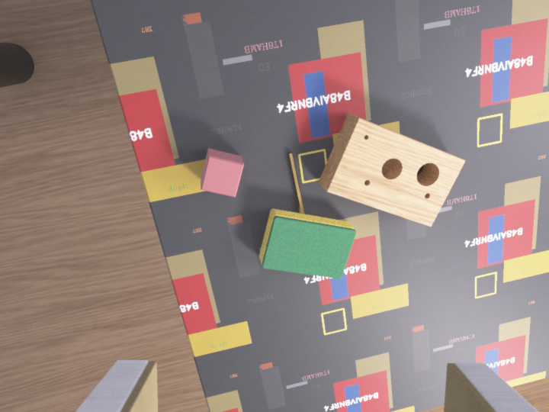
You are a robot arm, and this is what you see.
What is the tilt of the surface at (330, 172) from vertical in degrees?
1°
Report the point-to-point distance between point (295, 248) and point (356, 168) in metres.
0.110 m
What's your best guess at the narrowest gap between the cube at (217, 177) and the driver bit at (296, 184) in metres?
0.050 m
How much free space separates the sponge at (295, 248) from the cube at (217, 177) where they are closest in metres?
0.051 m
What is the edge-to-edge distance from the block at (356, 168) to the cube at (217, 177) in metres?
0.093 m
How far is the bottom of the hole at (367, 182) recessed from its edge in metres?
0.006 m
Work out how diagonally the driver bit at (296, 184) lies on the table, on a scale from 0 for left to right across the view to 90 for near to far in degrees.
78°
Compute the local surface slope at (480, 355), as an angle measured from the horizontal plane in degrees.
0°
